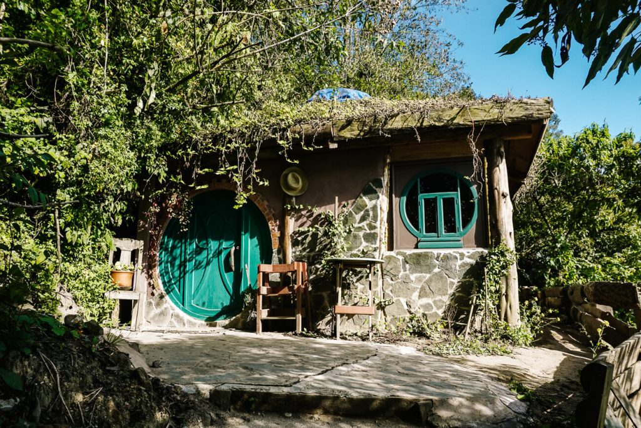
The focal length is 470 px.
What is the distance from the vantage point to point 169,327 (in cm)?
759

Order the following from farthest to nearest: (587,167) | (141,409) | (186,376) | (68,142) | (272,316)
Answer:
(587,167), (272,316), (68,142), (186,376), (141,409)

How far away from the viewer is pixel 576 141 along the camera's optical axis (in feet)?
37.2

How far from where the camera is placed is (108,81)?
6.48 metres

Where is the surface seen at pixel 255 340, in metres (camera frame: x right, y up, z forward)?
(-0.83, -1.60, 5.91)

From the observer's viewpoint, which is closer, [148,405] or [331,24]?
[148,405]

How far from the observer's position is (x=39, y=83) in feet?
20.5

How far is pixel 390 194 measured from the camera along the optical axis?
24.0 ft

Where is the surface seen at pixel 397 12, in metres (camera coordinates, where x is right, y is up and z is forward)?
(1.26, 3.29, 7.63)

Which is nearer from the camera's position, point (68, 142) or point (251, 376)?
point (251, 376)

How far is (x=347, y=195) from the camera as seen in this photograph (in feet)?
23.9

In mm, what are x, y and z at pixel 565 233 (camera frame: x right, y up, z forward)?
(6010, -476, 11477)

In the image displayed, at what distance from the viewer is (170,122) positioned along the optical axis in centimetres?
738

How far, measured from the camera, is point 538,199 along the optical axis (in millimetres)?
12445

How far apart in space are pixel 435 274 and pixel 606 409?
15.2 feet

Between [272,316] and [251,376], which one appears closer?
[251,376]

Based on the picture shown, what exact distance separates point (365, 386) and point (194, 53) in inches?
250

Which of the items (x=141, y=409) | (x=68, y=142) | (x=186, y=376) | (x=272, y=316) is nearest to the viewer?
(x=141, y=409)

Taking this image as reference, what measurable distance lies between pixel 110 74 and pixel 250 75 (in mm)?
4626

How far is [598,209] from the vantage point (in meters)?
11.2

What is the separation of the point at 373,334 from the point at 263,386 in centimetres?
333

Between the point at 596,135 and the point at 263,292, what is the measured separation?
889 centimetres

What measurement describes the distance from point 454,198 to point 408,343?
231 cm
